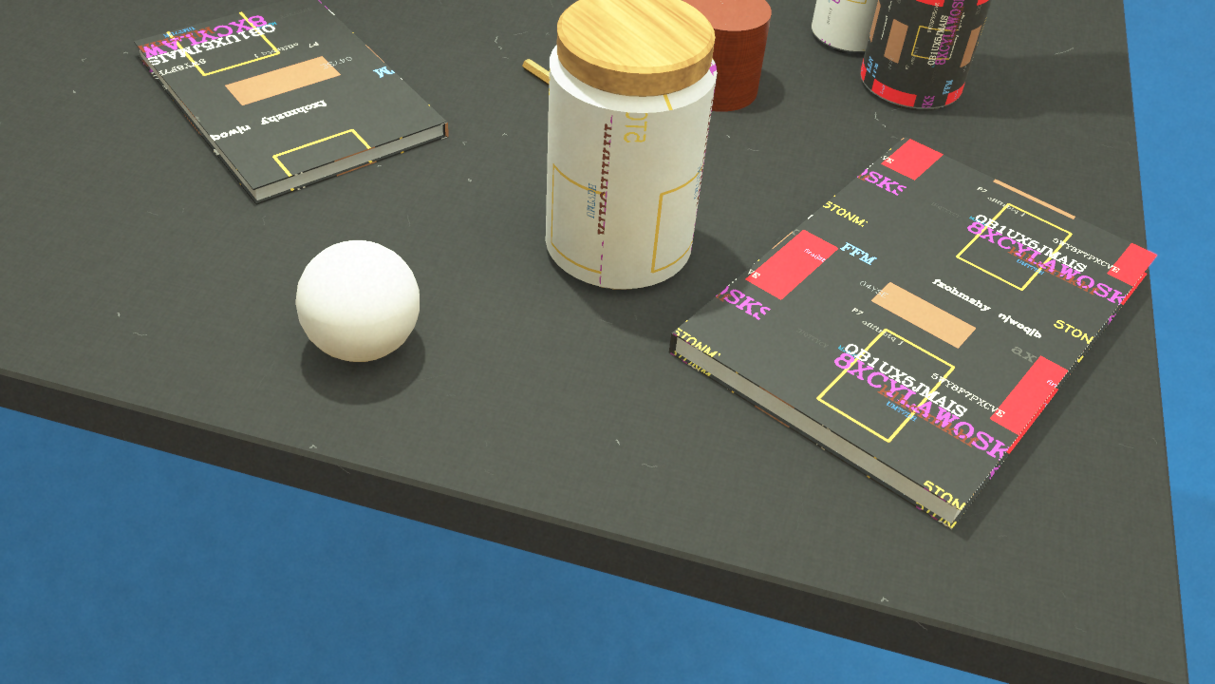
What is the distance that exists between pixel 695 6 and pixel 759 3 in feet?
0.134

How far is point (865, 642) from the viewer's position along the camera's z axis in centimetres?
47.2

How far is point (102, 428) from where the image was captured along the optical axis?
525 mm

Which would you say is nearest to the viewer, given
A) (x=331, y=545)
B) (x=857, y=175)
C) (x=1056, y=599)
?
(x=1056, y=599)

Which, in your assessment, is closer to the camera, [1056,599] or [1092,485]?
[1056,599]

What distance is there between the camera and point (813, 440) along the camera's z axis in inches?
20.18

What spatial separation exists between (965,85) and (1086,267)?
0.643 ft

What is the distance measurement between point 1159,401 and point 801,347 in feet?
0.582

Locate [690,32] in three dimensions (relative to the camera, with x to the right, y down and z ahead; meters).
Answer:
(0.038, -0.140, 0.507)

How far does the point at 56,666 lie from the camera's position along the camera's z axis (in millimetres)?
1356

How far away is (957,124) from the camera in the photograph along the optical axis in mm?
703

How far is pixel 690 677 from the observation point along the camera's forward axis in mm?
1393

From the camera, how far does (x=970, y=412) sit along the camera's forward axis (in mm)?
512

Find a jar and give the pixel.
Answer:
(626,139)

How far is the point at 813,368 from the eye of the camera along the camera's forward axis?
1.727 feet

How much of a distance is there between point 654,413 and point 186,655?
42.15 inches

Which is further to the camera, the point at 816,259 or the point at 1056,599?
the point at 816,259

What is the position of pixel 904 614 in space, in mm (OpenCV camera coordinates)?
(120, 110, 453)
